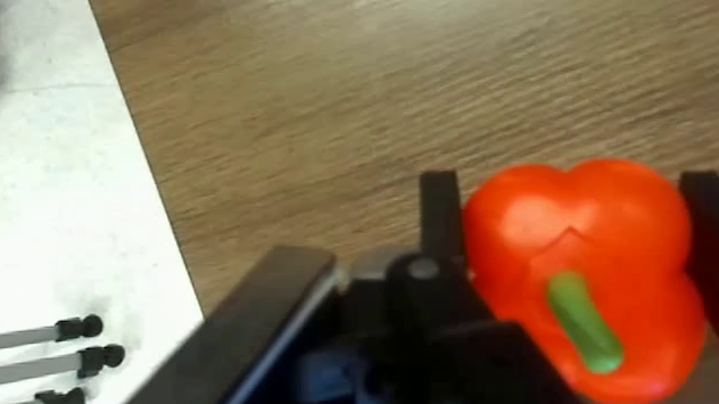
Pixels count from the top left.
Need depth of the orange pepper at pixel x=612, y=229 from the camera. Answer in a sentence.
The distance between the lens and the orange pepper at pixel x=612, y=229 is 15.1 centimetres.
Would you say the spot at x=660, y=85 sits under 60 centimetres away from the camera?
yes
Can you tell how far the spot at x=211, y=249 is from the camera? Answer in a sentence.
The spot at x=211, y=249 appears at a camera distance of 31.3 centimetres.
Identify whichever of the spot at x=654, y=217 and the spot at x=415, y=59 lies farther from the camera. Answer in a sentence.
Between the spot at x=654, y=217 and the spot at x=415, y=59, the object deeper in the scene is the spot at x=415, y=59.
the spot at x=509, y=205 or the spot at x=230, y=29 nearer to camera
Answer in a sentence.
Comparing the spot at x=509, y=205 and the spot at x=230, y=29, the smaller distance from the camera belongs to the spot at x=509, y=205.
